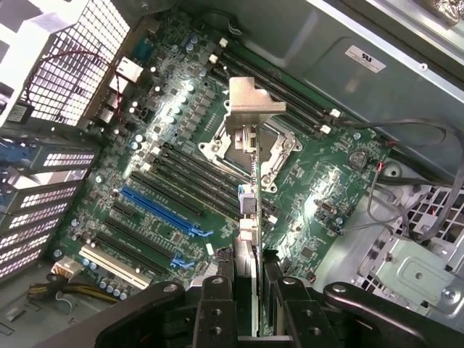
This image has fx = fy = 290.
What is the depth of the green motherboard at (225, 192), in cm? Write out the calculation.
Actual span ≈ 29.1 cm
Edges: (104, 128), (328, 247)
Span in the image = √((328 - 104)² + (247 - 128)²) = 254 px
Depth = focal length × actual span / span in the image = 290 × 29.1 / 254 = 33.2 cm
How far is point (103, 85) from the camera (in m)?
0.29
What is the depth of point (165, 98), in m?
0.32
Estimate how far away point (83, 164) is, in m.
0.30
